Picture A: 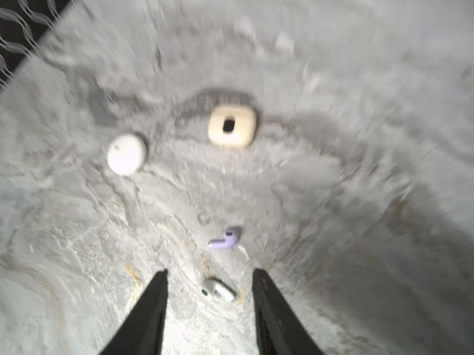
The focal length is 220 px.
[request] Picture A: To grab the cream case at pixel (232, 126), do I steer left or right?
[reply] I'm going with right.
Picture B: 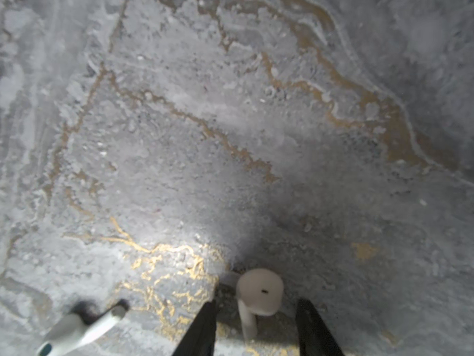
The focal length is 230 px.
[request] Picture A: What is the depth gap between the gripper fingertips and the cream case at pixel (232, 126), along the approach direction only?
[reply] 16.3 cm forward.
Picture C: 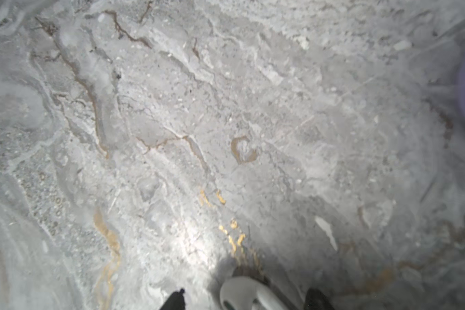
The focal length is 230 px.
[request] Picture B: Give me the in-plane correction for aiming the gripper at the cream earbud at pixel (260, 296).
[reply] Needs 0.3 cm right and 0.9 cm up to point at the cream earbud at pixel (260, 296).
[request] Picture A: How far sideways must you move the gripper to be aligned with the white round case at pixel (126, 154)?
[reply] About 9.8 cm left.
